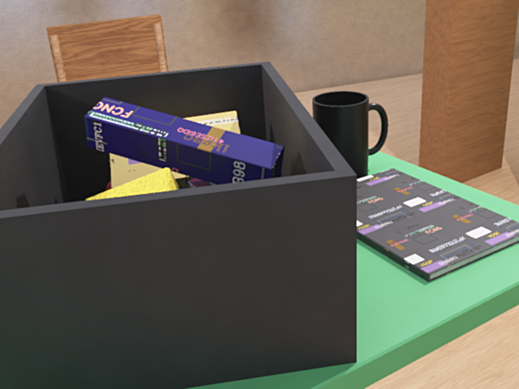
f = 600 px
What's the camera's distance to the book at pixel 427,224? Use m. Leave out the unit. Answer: 0.691
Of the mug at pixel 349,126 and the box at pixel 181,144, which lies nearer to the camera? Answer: box
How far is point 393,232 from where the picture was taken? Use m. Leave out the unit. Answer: 0.680
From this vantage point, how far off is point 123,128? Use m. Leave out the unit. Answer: 0.580
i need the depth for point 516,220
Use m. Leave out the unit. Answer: 0.705
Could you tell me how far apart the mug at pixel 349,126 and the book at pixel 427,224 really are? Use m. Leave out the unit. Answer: 0.177
